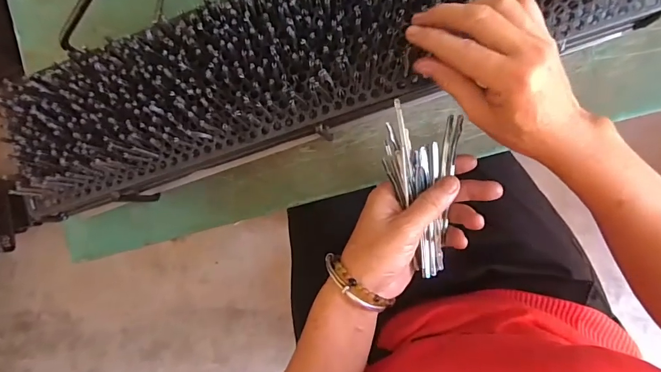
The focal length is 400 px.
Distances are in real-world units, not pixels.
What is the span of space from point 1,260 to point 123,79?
47.69 inches

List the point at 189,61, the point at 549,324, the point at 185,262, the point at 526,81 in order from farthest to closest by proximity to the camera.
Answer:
the point at 185,262, the point at 549,324, the point at 189,61, the point at 526,81

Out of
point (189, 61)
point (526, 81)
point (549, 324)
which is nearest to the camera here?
point (526, 81)

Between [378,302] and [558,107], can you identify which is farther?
[378,302]

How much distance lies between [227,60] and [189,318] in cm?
97.3

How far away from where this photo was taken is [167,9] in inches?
18.99

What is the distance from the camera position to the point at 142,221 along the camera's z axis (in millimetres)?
487

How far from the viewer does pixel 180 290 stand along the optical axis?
3.715 ft

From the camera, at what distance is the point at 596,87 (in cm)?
41.1

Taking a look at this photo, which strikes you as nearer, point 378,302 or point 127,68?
point 378,302

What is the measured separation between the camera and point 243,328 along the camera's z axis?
111.8 centimetres

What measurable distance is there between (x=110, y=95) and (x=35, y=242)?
1.12 metres

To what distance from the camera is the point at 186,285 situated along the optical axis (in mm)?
1127

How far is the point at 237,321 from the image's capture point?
1.12m

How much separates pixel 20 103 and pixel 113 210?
6.08 inches

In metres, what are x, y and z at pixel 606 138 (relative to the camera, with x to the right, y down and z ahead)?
(0.194, -0.033, 0.282)

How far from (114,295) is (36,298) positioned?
0.983 feet

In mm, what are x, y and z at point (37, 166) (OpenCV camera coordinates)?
(-269, -18, 369)

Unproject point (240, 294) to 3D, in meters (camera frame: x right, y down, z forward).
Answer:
(-0.250, 0.302, 1.114)

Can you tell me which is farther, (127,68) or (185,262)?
(185,262)

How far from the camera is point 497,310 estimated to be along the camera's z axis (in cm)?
38.7

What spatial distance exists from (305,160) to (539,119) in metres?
0.25

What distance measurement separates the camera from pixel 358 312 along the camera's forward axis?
1.044 ft
